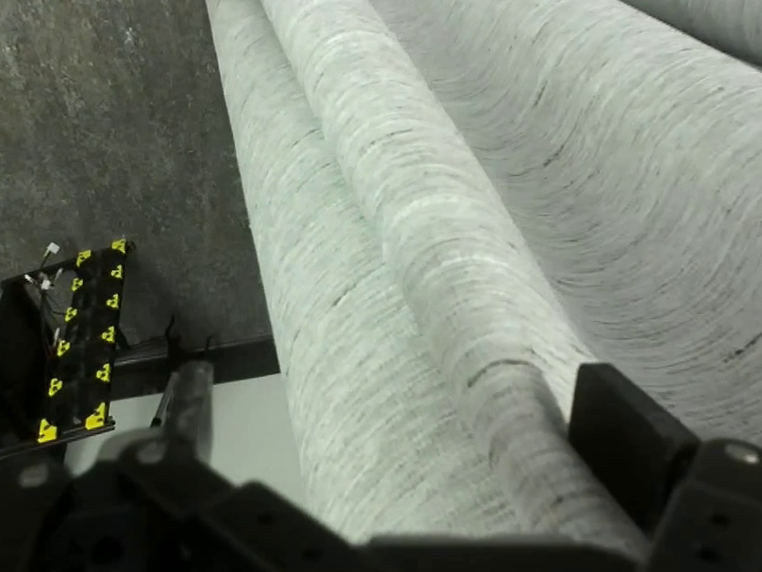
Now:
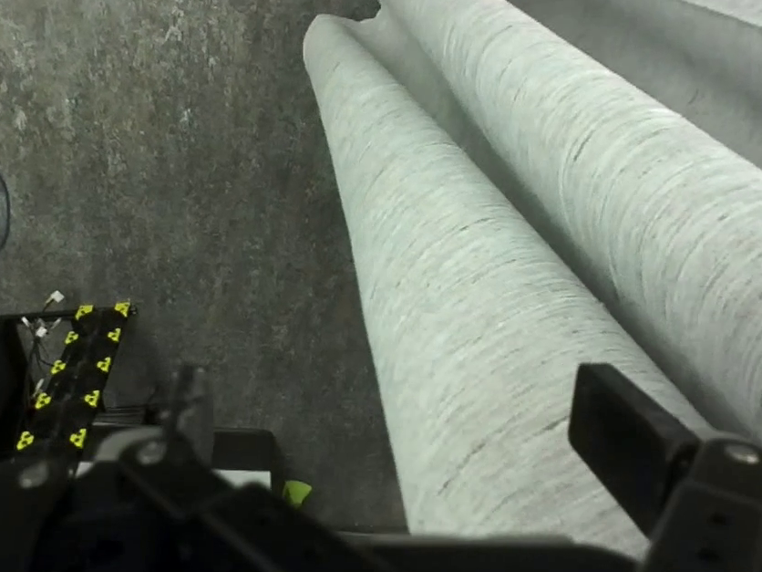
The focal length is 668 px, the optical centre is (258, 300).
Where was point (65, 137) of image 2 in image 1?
[16, 87]
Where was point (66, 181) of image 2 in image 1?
[31, 131]
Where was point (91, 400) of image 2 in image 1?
[108, 336]
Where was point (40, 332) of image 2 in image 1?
[45, 285]
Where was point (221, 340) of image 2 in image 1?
[223, 255]
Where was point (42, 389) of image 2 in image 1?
[60, 337]
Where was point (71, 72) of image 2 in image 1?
[3, 18]
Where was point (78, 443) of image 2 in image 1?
[105, 378]
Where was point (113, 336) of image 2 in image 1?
[116, 273]
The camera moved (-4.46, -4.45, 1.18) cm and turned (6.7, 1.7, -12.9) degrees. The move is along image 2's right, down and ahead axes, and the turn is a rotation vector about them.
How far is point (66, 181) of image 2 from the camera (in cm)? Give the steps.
Match in image 1: (31, 131)
Lens distortion: small
Without the rotation = (31, 131) rotated by (-6.7, -1.7, 12.9) degrees = (49, 163)
Parallax in y = 163 - 181 = -18 px
Pixels from centre = 163 - 300 = -137 px
Depth = (focal length * move down - pixels from centre * move ahead) / parallax = (668 * (-4.45) - (-137) * 1.18) / (-18) = (-2972.6 - (-161.66)) / (-18) = -2810.94 / (-18) = 156.2 cm
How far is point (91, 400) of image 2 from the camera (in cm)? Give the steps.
Match in image 1: (108, 336)
Lens distortion: small
Without the rotation = (108, 336) rotated by (-6.7, -1.7, 12.9) degrees = (72, 378)
Parallax in y = 378 - 400 = -22 px
Pixels from centre = 378 - 300 = 78 px
Depth = (focal length * move down - pixels from centre * move ahead) / parallax = (668 * (-4.45) - 78 * 1.18) / (-22) = (-2972.6 - 92.04) / (-22) = -3064.64 / (-22) = 139.3 cm
